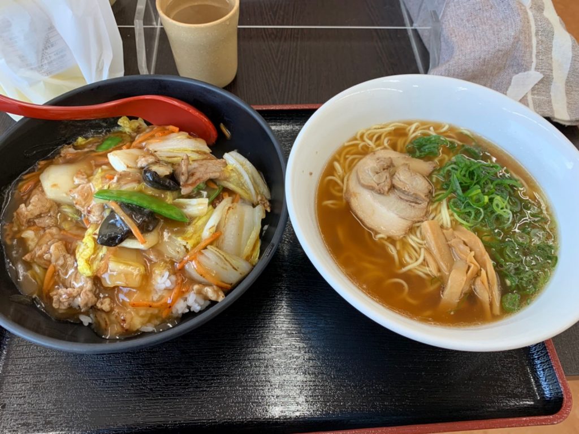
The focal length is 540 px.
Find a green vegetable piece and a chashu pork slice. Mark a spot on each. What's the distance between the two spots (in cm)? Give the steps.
Green vegetable piece: at (143, 202), depth ≈ 35.1 cm
Chashu pork slice: at (389, 192), depth ≈ 37.7 cm
Difference across the image ≈ 16.6 cm
Depth difference = 37.7 − 35.1 = 2.6 cm
Distance = √(difference across the image² + depth difference²) = √(16.6² + 2.6²) = 16.8 cm
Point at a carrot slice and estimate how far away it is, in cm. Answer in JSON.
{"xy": [198, 248], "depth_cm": 35.2}
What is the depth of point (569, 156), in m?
0.36
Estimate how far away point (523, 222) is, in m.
0.38
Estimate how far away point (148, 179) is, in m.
0.36
